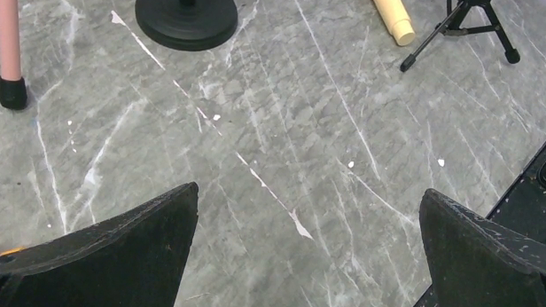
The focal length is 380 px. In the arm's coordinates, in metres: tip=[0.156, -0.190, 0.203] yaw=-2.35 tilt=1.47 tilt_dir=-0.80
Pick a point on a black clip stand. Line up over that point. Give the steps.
Black clip stand: pixel (187, 12)
Where the gripper would land: (252, 296)
Offset right in the image ≈ -0.106 m
Offset up in the image ≈ 0.282 m
Image right, in the arm's axes = (cos(yaw), sin(yaw)) = (cos(-2.35), sin(-2.35)) = (-0.703, -0.711)
Image up, in the arm's axes = (-sin(yaw), cos(yaw)) = (0.711, -0.703)
Move = offset right × image right + offset up × image up = -0.106 × (-0.703, -0.711) + 0.282 × (0.711, -0.703) = (0.275, -0.123) m
Goal = tip + move = (0.156, -0.190) + (0.275, -0.123) = (0.431, -0.313) m
Distance to move = √(0.275² + (-0.123)²) = 0.301 m
Lined up before moving (within 0.02 m)? 0.301 ≥ 0.02, so no
